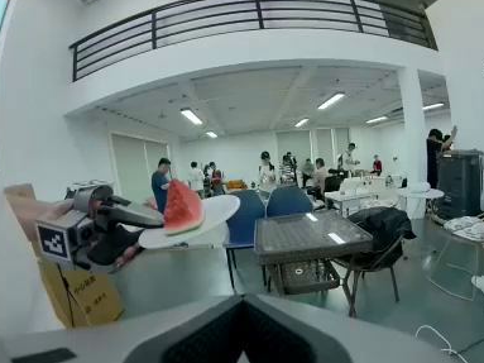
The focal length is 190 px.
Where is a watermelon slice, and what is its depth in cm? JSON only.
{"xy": [182, 209], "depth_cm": 24.4}
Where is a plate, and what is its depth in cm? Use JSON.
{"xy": [219, 209], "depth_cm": 26.8}
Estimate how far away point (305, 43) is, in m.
2.048
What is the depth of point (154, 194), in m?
3.347
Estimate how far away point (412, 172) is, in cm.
245.1
